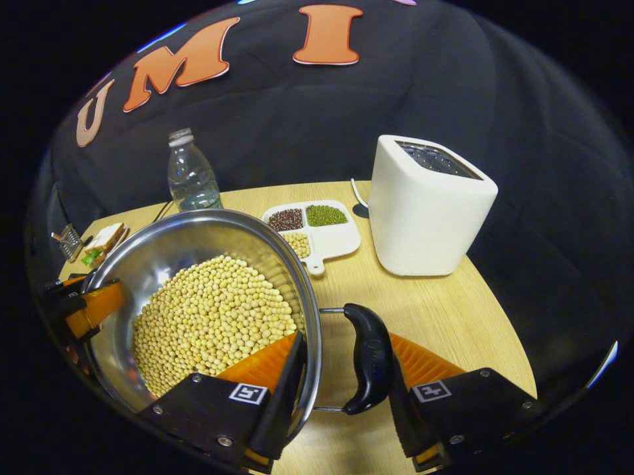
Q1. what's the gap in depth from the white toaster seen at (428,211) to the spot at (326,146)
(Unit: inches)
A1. 13.4 inches

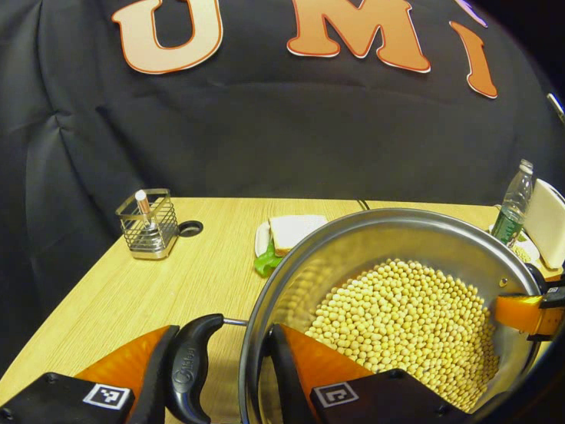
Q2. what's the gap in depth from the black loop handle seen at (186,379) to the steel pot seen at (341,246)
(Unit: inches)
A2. 4.3 inches

